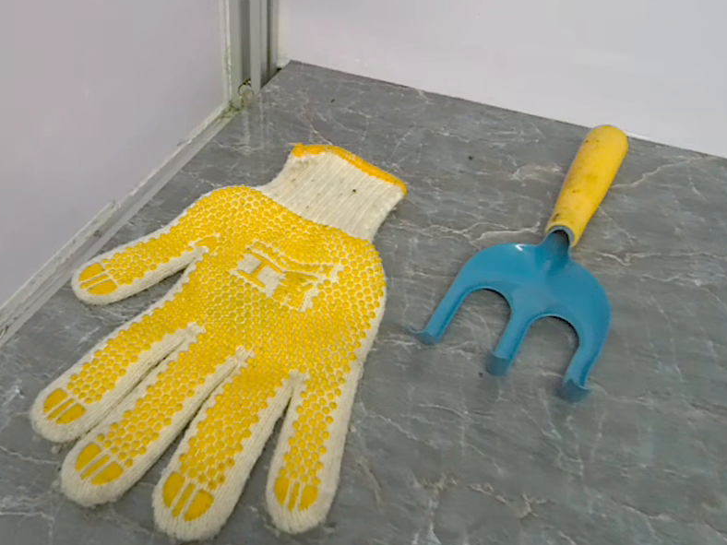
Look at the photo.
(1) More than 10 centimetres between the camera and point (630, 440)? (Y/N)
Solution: Y.
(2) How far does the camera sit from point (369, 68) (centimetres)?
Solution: Its depth is about 51.5 centimetres.
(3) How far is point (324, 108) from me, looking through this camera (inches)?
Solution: The depth is 18.0 inches.
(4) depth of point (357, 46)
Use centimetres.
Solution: Point (357, 46) sits about 50.9 centimetres away.
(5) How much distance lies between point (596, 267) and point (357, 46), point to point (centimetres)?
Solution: It's about 26.1 centimetres.
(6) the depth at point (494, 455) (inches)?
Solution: Point (494, 455) sits about 10.4 inches away.
